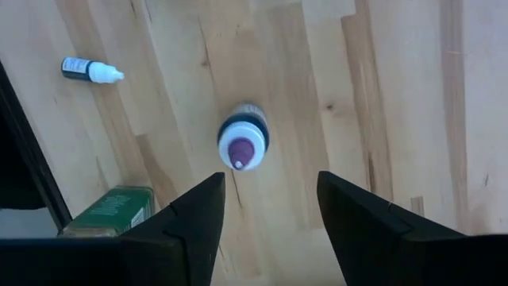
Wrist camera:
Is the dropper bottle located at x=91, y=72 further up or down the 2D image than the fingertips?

Up.

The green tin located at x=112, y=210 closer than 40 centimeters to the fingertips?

Yes.

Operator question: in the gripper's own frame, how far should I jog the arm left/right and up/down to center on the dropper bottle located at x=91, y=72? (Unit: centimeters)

Left by 14.7 centimeters, then up by 3.5 centimeters.

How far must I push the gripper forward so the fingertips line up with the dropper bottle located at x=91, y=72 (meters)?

About 0.127 meters.

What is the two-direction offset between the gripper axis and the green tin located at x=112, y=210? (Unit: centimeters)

Left by 13.0 centimeters, then down by 7.4 centimeters.

